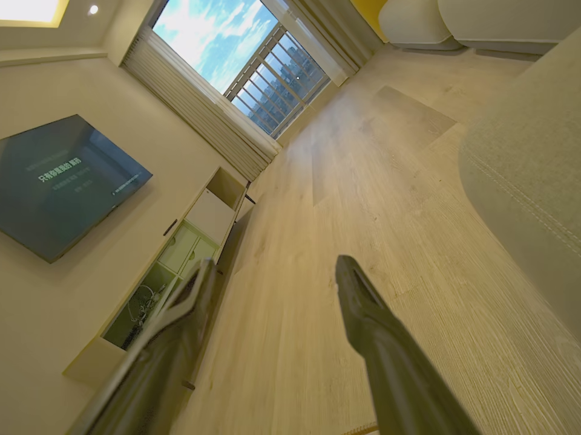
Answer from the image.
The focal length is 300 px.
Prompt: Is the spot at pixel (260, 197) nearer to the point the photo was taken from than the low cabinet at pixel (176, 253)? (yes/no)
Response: no

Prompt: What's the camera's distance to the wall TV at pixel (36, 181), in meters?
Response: about 1.705 meters

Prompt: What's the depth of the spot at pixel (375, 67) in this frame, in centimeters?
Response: about 281.2 centimeters

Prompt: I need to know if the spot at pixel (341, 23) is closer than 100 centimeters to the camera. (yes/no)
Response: no

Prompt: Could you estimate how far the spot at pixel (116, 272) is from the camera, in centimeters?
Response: about 180.8 centimeters

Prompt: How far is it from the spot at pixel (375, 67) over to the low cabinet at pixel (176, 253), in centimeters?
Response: about 240.2 centimeters

